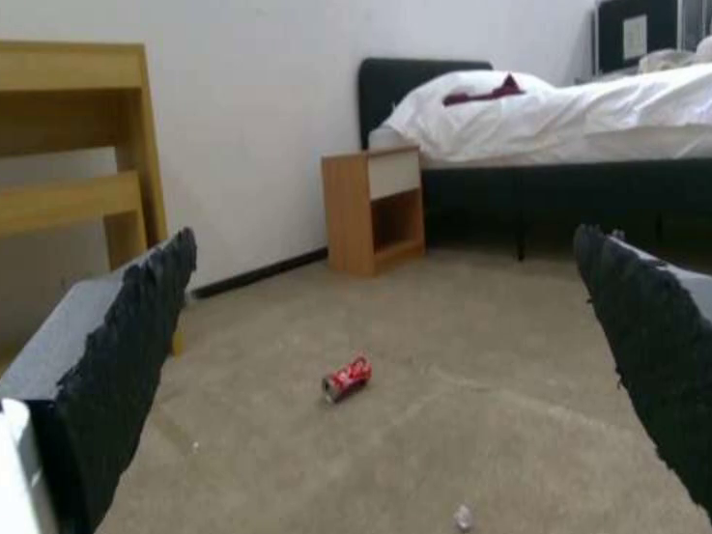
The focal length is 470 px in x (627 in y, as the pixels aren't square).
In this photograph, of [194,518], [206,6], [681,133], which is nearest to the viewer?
[194,518]

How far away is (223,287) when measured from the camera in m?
2.31

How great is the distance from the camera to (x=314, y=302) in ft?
6.65

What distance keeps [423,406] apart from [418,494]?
28.9 centimetres

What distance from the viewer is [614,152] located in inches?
73.89

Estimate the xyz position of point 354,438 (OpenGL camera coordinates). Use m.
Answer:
(-0.004, -0.291, -1.072)

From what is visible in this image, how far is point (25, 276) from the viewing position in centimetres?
175.4

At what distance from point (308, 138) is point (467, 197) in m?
0.90

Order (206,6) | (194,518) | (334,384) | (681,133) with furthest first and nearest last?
1. (206,6)
2. (681,133)
3. (334,384)
4. (194,518)

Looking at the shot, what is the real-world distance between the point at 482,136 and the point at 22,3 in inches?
77.59

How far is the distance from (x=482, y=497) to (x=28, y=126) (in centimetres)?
171.6

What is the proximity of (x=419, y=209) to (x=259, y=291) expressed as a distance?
887mm

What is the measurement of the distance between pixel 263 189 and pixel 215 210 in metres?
0.28

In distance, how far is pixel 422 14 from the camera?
320.1 centimetres

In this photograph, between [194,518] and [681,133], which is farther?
[681,133]

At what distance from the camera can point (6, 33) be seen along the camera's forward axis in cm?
168.6

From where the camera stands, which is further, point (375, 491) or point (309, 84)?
point (309, 84)

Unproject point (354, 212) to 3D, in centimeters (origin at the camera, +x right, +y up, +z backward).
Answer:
(-1.0, 19.9, -229.6)

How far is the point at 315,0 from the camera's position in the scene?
259.7 centimetres

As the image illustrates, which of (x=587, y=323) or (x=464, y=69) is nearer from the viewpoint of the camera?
(x=587, y=323)

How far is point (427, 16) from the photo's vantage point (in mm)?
3236

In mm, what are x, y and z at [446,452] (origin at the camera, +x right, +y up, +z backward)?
(189, -289, -991)

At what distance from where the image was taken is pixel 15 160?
1708 mm
